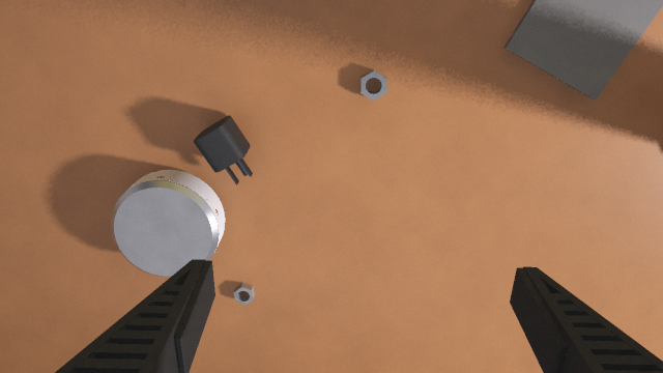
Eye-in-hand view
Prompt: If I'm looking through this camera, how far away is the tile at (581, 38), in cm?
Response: 38 cm.

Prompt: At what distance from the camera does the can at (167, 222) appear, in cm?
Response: 40 cm.

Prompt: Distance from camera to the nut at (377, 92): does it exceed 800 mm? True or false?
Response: False.

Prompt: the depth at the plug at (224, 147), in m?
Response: 0.38 m.

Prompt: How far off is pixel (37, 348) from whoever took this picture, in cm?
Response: 48 cm.

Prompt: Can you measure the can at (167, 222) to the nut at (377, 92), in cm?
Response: 19 cm.

